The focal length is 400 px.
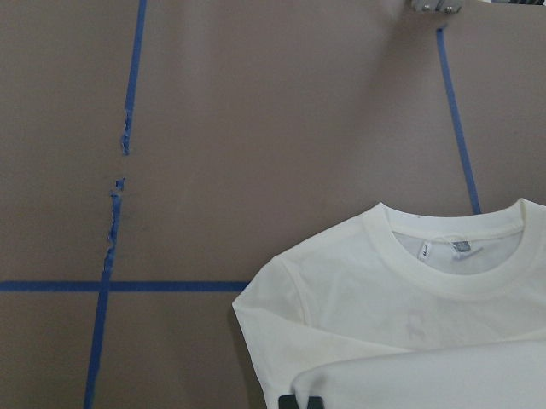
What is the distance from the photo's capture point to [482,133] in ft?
1.593

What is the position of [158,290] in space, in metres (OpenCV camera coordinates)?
(-0.114, 0.084, 0.394)

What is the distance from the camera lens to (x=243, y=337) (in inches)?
15.06

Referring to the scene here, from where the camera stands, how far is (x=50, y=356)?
36.7 centimetres

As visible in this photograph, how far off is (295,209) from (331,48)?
0.232 m

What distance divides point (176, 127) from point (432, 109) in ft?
1.030

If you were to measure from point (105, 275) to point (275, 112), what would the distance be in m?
0.263

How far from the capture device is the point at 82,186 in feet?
1.407

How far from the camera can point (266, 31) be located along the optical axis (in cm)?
52.0

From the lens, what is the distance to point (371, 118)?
1.580 ft

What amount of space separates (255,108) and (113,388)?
1.087 feet

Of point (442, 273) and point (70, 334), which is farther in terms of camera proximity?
point (442, 273)

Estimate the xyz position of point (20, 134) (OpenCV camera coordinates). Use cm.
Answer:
(-28.6, -8.2, 44.6)

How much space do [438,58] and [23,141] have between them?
519 mm

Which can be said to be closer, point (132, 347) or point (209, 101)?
point (132, 347)

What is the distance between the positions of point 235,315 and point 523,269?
0.309 meters

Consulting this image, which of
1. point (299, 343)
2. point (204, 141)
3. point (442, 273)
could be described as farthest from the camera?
point (204, 141)

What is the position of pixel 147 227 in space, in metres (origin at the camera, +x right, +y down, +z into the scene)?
(-0.132, 0.022, 0.417)

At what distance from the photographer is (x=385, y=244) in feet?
1.383

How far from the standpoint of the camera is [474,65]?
52.3cm

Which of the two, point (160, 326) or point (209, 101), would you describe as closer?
point (160, 326)

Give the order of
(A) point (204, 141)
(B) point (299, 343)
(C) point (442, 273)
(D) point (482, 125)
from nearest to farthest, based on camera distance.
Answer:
(B) point (299, 343)
(C) point (442, 273)
(A) point (204, 141)
(D) point (482, 125)

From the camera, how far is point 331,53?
514 mm
